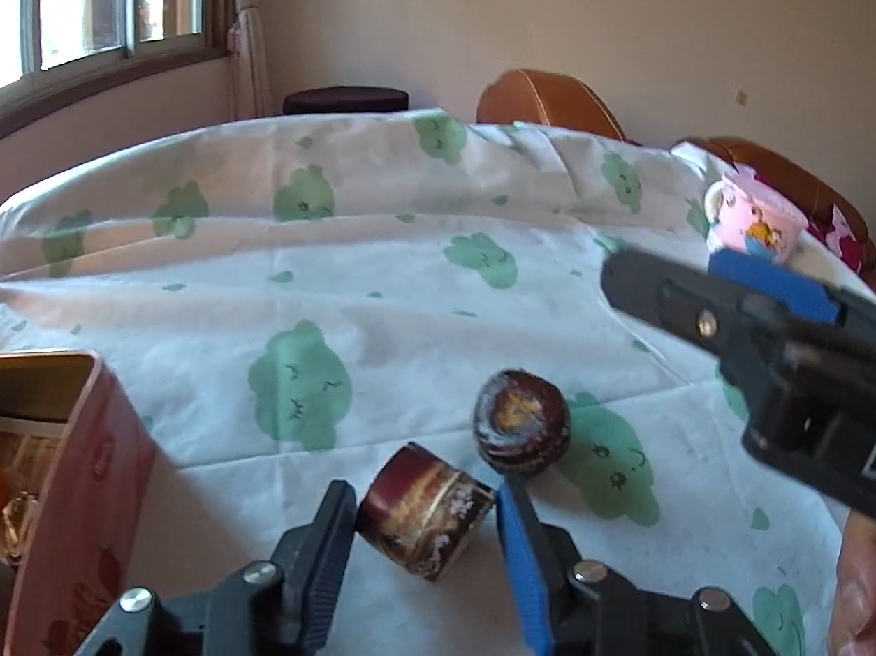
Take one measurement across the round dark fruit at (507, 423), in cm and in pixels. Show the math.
True size ~ 3.5 cm
Edge pixels: (473, 423), (570, 423)
Size in pixels = 570 - 473 = 97 px
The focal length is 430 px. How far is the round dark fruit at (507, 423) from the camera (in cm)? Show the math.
Distance from the camera = focal length * true size / size in pixels = 430 * 3.5 / 97 = 15.5 cm
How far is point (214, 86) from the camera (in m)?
1.481
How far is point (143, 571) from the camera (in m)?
0.112
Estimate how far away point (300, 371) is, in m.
0.180
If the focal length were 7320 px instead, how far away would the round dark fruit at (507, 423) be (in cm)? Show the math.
Distance from the camera = focal length * true size / size in pixels = 7320 * 3.5 / 97 = 264.1 cm
